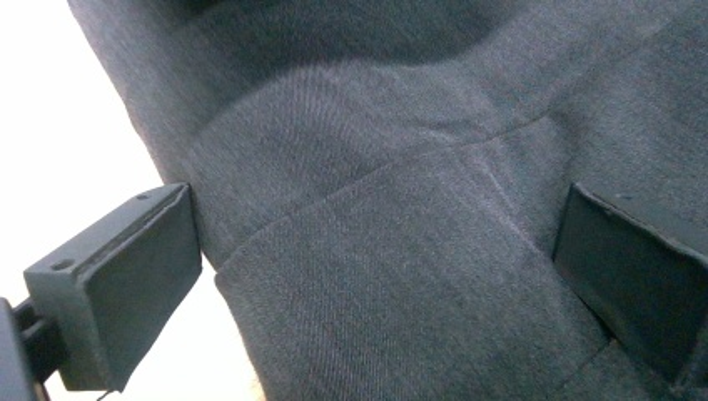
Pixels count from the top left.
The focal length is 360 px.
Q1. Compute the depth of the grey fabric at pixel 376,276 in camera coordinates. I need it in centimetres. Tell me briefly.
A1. Looking through the camera, the grey fabric at pixel 376,276 is about 9.2 cm away.

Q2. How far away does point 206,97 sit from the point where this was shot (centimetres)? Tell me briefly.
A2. Point 206,97 is at a depth of 10.3 cm.

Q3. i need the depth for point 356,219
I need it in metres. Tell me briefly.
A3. From where the picture was taken, point 356,219 is about 0.097 m away.

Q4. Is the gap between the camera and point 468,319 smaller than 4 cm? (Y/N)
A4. N.

